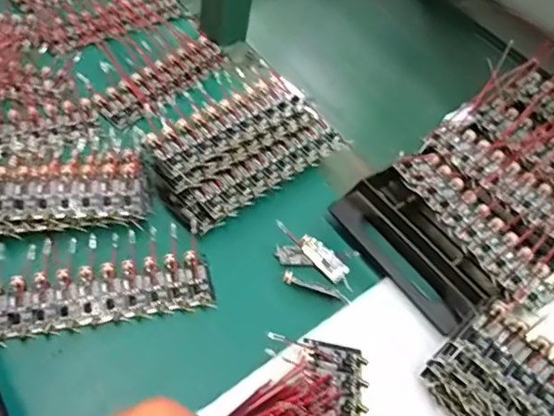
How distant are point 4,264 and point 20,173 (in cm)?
7.4

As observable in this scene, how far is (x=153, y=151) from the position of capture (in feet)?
1.336

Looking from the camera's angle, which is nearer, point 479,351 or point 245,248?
point 479,351

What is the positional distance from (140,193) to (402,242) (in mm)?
215

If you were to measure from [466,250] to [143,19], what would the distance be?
41.7cm

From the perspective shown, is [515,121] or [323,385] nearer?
[323,385]

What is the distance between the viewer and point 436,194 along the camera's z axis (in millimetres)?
440

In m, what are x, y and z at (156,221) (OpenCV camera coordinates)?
(-0.095, 0.011, 0.403)

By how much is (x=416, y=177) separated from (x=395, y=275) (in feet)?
0.288

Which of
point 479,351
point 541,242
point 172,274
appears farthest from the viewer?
point 541,242

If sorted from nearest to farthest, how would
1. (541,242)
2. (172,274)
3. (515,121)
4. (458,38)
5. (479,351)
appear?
(479,351) → (172,274) → (541,242) → (515,121) → (458,38)

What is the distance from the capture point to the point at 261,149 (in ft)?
1.477

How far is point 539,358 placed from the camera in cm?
33.8

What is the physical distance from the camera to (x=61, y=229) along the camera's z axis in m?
0.382

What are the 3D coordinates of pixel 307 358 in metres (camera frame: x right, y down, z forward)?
(0.020, 0.102, 0.351)

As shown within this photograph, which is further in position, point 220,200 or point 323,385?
point 220,200

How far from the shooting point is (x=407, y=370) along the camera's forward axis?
0.361 m

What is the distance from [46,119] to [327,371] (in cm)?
32.8

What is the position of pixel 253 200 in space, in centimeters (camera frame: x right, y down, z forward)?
(-2.0, -0.6, 42.7)

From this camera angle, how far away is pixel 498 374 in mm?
333

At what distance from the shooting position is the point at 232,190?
423 mm

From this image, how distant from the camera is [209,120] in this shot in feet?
1.447

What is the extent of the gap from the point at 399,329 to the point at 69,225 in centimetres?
25.9
